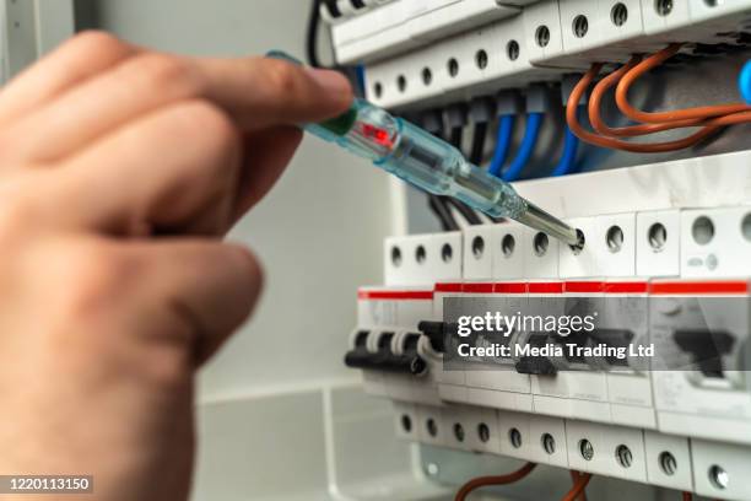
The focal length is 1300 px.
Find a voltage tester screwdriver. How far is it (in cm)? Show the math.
Pixel: (430, 165)
Edges: (268, 54), (579, 241)
Size in the image = √((579 - 268)² + (241 - 54)²) = 363 px
Actual size ≈ 10.5 cm
Distance = focal length × actual size / size in the image = 1300 × 10.5 / 363 = 37.6 cm
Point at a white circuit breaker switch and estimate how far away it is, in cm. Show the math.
Pixel: (625, 335)
Edges: (622, 278), (633, 425)
Size in the image = √((633 - 622)² + (425 - 278)²) = 147 px
Actual size ≈ 4.4 cm
Distance = focal length × actual size / size in the image = 1300 × 4.4 / 147 = 38.9 cm
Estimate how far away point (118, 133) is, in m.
0.30
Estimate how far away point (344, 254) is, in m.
0.55
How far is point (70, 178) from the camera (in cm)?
29.5
